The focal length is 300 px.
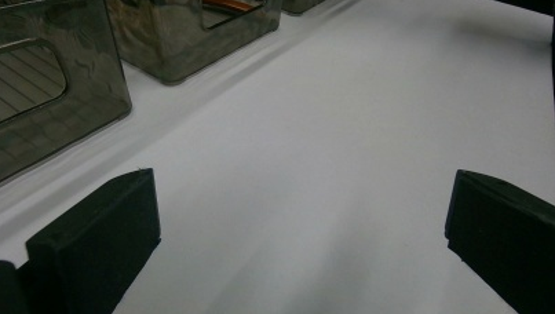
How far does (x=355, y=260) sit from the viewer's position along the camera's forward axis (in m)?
0.15

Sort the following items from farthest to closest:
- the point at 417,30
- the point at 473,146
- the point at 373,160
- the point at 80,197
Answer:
the point at 417,30
the point at 473,146
the point at 373,160
the point at 80,197

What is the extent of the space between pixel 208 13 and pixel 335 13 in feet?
0.48

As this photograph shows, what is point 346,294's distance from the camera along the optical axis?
13.7cm

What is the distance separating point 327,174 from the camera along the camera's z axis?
0.18 m

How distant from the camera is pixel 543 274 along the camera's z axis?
6.4cm

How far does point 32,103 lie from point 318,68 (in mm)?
213

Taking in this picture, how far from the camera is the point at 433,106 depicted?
247 mm

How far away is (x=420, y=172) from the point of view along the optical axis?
0.638 ft

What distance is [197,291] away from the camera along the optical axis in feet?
0.42

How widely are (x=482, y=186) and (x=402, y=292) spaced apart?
0.280 feet

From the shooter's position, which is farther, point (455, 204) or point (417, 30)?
point (417, 30)

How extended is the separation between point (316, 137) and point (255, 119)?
0.04 m

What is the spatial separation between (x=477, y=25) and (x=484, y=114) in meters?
0.20

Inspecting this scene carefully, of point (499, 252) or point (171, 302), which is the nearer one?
point (499, 252)

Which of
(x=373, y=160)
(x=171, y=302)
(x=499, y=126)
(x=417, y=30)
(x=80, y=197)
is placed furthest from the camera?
(x=417, y=30)

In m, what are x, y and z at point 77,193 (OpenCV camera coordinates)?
(-0.104, 0.019, 0.153)

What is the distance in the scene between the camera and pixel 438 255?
0.511 ft

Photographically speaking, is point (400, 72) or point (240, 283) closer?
point (240, 283)

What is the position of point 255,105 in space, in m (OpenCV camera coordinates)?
(-0.016, -0.038, 0.220)

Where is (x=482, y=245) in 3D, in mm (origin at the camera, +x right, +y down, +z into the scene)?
(53, 23, 77)

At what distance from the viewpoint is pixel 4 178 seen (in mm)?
149

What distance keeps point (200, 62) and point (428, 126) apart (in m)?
0.18
